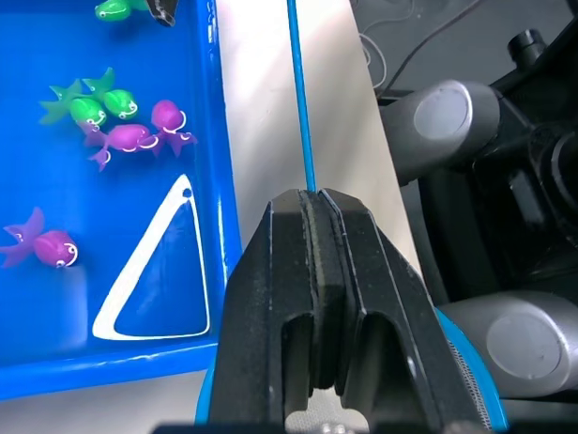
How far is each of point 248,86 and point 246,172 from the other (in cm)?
8.0

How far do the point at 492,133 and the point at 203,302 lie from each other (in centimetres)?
35.4

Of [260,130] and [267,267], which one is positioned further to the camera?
[260,130]

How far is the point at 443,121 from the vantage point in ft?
1.270

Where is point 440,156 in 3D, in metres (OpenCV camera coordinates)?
(0.165, -0.066, 0.401)

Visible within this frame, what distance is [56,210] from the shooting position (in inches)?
7.98

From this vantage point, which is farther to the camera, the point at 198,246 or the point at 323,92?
the point at 323,92

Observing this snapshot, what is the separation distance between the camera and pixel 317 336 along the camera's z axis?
0.060 metres

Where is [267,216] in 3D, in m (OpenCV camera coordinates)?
(-0.004, 0.000, 0.072)

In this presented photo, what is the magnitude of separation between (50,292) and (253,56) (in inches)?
8.68

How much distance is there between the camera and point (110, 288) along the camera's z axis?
19.2cm

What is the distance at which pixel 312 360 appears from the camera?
62 mm

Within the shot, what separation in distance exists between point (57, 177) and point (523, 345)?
37.4 centimetres

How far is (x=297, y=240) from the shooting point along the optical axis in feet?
0.216

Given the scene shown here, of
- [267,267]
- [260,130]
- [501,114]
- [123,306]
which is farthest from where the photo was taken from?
[501,114]

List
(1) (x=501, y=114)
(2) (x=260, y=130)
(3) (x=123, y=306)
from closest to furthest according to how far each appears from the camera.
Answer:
(3) (x=123, y=306), (2) (x=260, y=130), (1) (x=501, y=114)

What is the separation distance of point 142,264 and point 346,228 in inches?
6.26

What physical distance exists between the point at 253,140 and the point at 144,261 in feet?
0.355

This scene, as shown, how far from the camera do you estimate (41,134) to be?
217 mm

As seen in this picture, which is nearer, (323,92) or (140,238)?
(140,238)

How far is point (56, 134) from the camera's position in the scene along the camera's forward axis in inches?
8.58

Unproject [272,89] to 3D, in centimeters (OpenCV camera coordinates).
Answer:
(-1.3, -9.8, 28.4)

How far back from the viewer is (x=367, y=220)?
0.235 ft
